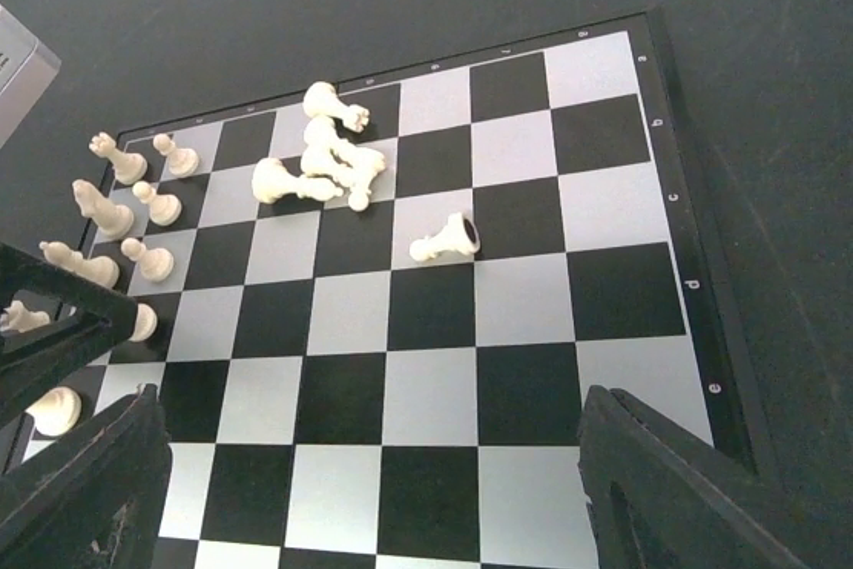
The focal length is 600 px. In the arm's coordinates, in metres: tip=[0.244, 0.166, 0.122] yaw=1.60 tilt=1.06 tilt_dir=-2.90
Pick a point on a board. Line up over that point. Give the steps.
Board: pixel (370, 404)
Going straight down, the gripper lands at: (496, 506)
Error right in the image ≈ -0.039 m
Error up in the image ≈ 0.034 m
Image right, in the arm's axes = (cos(yaw), sin(yaw)) = (cos(1.60), sin(1.60)) = (-0.029, 1.000)
Image up, in the arm's axes = (-sin(yaw), cos(yaw)) = (-1.000, -0.029)
Move = error right × image right + error up × image up = -0.039 × (-0.029, 1.000) + 0.034 × (-1.000, -0.029) = (-0.033, -0.040) m
Goal = tip + move = (0.244, 0.166) + (-0.033, -0.040) = (0.211, 0.126) m
Distance to move = √((-0.033)² + (-0.040)²) = 0.052 m
Lined up to begin with (within 0.02 m)? 0.052 ≥ 0.02, so no
